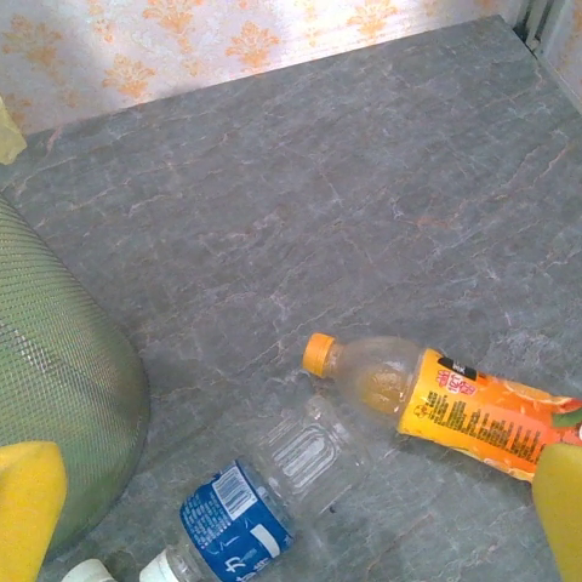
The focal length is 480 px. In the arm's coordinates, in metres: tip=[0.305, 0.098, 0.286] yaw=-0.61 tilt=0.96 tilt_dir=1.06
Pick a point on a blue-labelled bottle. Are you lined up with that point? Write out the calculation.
Blue-labelled bottle: at (233, 515)
Going straight down, the gripper lands at: (349, 522)
Error right in the picture: about -0.067 m
Error up in the picture: about 0.001 m
Picture right, in the arm's axes = (cos(yaw), sin(yaw)) = (cos(-0.61), sin(-0.61)) = (0.820, -0.573)
Picture up, in the arm's axes = (-sin(yaw), cos(yaw)) = (0.573, 0.820)
Move = error right * picture right + error up * picture up = -0.067 * (0.820, -0.573) + 0.001 * (0.573, 0.820) = (-0.054, 0.039) m
New position = tip + move = (0.305, 0.098) + (-0.054, 0.039) = (0.251, 0.137) m
Distance to move = sqrt((-0.054)^2 + 0.039^2) = 0.067 m
Lined up (within 0.02 m)? 0.067 >= 0.02, so no
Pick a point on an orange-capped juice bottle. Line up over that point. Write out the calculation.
Orange-capped juice bottle: at (475, 412)
Going straight down, the gripper lands at: (349, 522)
Error right in the picture: about 0.085 m
Error up in the picture: about 0.060 m
Picture right, in the arm's axes = (cos(yaw), sin(yaw)) = (cos(-0.61), sin(-0.61)) = (0.820, -0.573)
Picture up, in the arm's axes = (-sin(yaw), cos(yaw)) = (0.573, 0.820)
Move = error right * picture right + error up * picture up = 0.085 * (0.820, -0.573) + 0.060 * (0.573, 0.820) = (0.104, 0.000) m
New position = tip + move = (0.305, 0.098) + (0.104, 0.000) = (0.409, 0.098) m
Distance to move = sqrt(0.104^2 + 0.000^2) = 0.104 m
Already lined up (within 0.02 m)? 0.104 >= 0.02, so no
